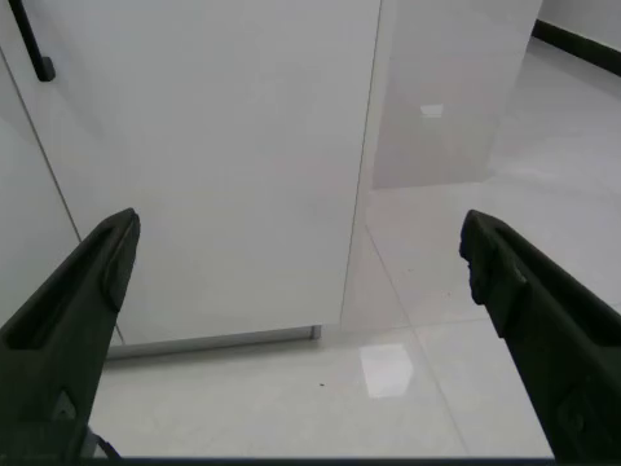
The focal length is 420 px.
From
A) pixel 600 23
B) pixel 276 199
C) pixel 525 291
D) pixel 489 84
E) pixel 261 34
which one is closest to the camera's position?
pixel 525 291

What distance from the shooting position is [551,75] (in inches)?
69.56

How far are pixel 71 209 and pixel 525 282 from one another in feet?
1.83

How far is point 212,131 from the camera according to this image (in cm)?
49.0

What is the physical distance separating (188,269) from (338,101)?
32.8 cm

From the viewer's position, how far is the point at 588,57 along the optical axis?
1.86 m

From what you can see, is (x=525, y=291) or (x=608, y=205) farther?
(x=608, y=205)

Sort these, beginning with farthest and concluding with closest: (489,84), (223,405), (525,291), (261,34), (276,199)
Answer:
(489,84) → (223,405) → (276,199) → (261,34) → (525,291)

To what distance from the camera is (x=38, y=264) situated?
566 millimetres

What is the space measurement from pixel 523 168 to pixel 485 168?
104 mm

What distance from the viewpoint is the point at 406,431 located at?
71.7 centimetres

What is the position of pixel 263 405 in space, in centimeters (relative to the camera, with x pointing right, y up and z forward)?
(-8.6, -30.6, 73.4)

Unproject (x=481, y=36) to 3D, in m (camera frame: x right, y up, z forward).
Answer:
(0.410, 0.474, 1.048)

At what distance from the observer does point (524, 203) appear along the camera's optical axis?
1.18 m

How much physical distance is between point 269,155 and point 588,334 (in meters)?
0.47

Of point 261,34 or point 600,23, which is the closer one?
point 261,34

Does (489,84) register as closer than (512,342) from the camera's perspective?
No

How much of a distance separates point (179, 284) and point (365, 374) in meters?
0.38

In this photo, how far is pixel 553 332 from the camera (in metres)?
0.09

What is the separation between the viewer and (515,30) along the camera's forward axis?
1.05 m

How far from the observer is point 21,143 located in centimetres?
45.3

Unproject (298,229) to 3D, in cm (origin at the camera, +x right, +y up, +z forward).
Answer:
(-2.1, 0.4, 61.0)

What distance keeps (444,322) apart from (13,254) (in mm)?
771
